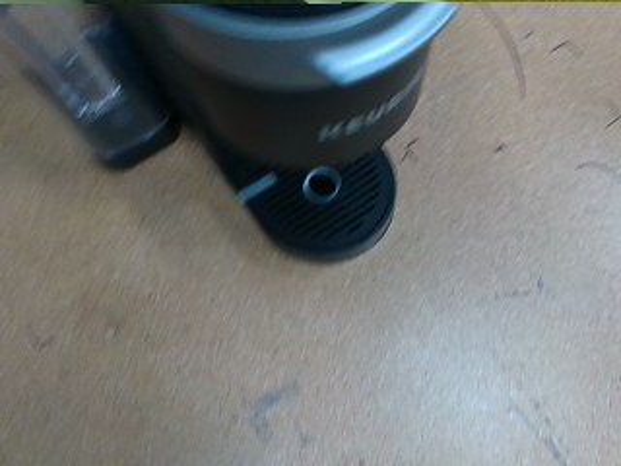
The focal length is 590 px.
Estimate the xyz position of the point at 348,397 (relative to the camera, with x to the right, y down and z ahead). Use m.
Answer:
(0.021, 0.124, 0.448)

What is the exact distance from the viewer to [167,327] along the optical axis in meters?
0.469

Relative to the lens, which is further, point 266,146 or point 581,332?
point 581,332

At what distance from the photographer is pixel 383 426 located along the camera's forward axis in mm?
441

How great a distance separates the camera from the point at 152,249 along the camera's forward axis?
488 millimetres

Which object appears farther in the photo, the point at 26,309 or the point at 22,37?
the point at 26,309

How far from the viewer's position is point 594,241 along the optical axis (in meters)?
0.476

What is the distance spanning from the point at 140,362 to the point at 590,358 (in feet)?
1.123

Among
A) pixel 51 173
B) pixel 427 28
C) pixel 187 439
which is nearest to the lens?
pixel 427 28

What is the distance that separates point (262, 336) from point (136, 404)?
4.19 inches

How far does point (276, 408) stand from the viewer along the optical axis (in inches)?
17.62

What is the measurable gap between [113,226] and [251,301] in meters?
0.134

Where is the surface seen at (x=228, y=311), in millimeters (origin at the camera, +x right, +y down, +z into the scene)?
(-73, 63, 471)

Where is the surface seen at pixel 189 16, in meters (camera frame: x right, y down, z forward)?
(-0.042, -0.070, 0.194)

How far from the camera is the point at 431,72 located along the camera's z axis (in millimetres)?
527

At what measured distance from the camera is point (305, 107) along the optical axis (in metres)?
0.232

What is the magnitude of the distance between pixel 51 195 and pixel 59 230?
0.108ft

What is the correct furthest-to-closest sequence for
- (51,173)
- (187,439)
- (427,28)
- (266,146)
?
(51,173) → (187,439) → (266,146) → (427,28)

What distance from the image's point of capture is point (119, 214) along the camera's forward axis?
19.64 inches

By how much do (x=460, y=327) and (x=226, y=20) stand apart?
0.334 meters

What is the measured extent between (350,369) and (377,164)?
6.39 inches

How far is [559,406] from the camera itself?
1.447 feet

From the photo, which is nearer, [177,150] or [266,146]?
[266,146]
